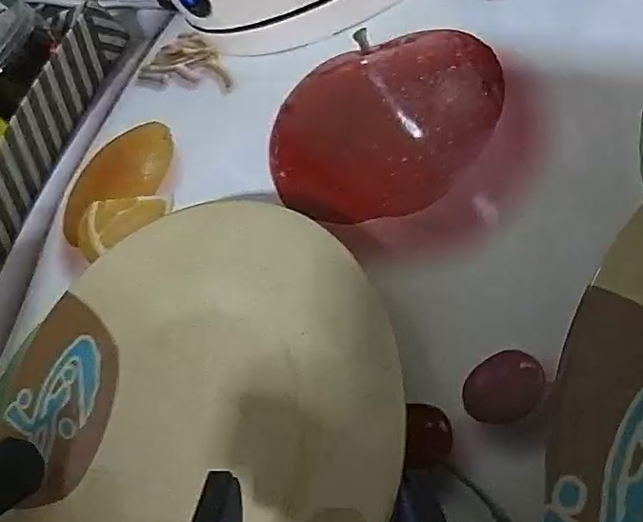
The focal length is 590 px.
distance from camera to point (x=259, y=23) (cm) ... 22.5
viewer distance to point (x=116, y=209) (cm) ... 23.5
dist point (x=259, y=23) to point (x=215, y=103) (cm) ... 3.8
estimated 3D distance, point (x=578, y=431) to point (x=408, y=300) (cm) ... 6.1
